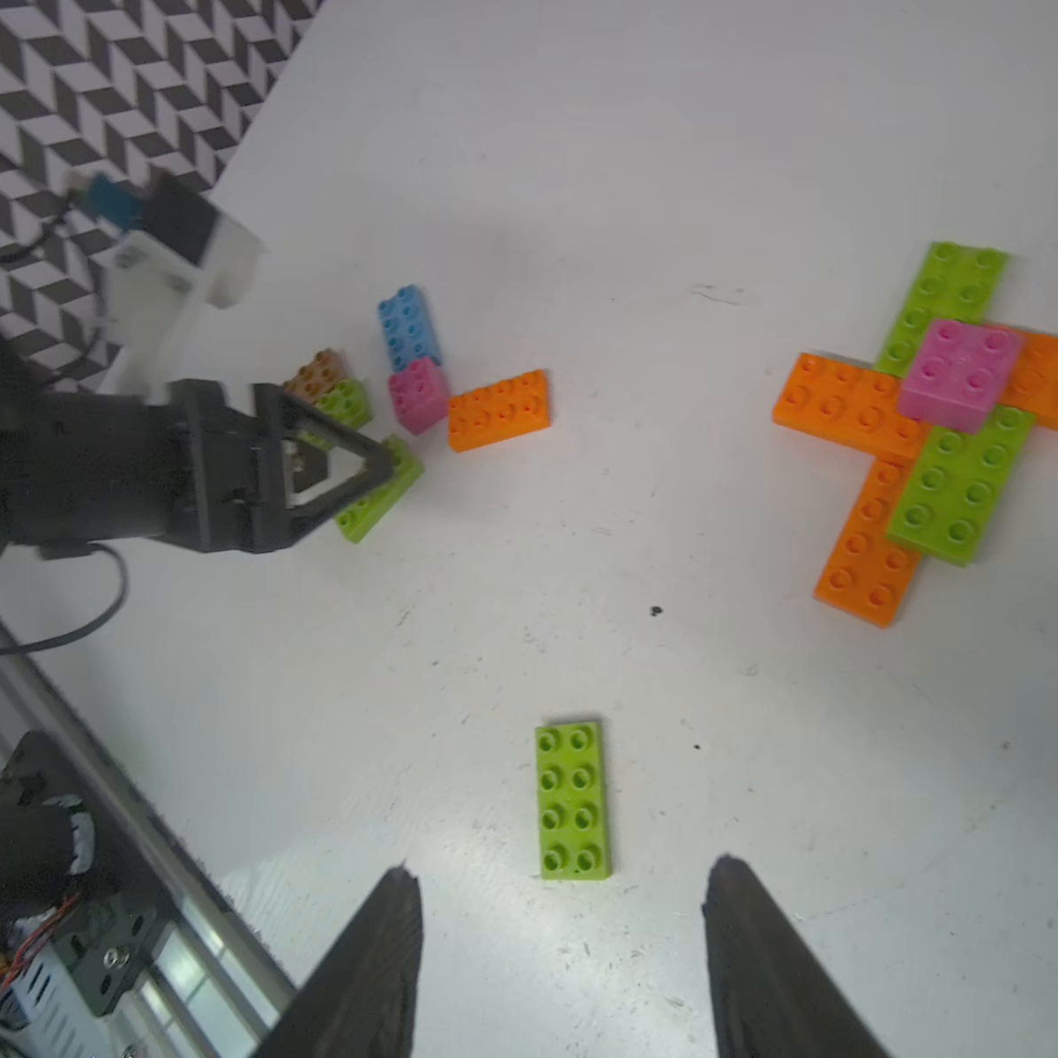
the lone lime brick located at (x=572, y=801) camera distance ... 26.2 cm.
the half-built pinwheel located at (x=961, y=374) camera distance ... 23.2 cm.
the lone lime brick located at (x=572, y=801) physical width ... 3.1 cm.
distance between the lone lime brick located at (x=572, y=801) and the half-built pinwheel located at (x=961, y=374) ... 22.6 cm.
